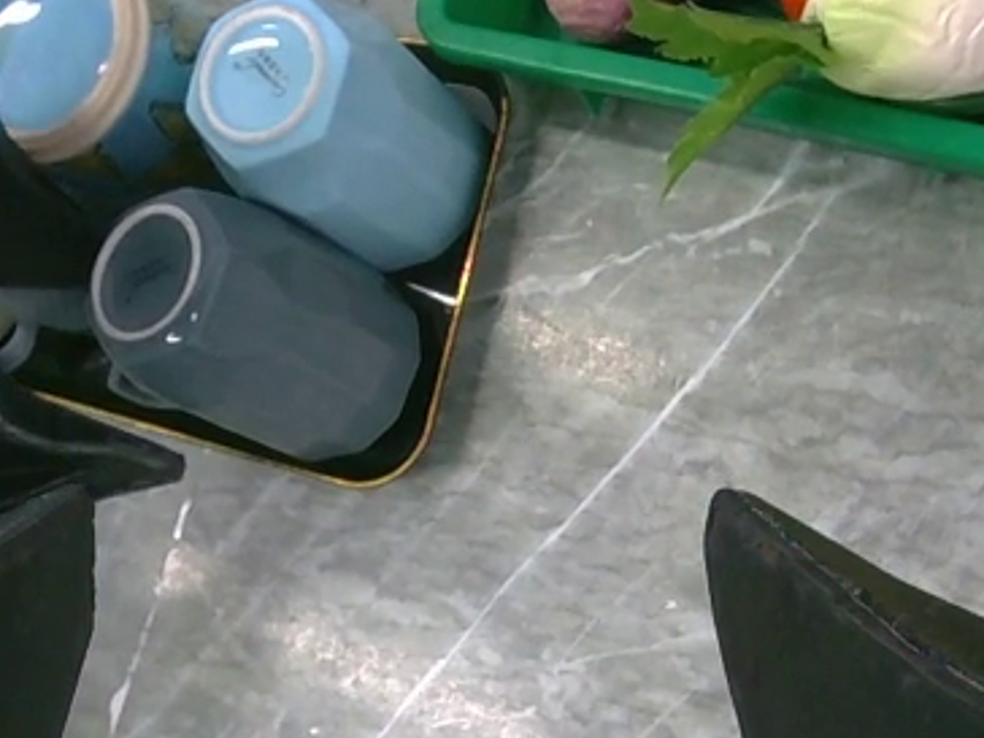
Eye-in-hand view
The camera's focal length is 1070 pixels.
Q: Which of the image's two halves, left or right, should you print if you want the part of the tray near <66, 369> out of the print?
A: right
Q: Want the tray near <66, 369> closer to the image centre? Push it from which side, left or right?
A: left
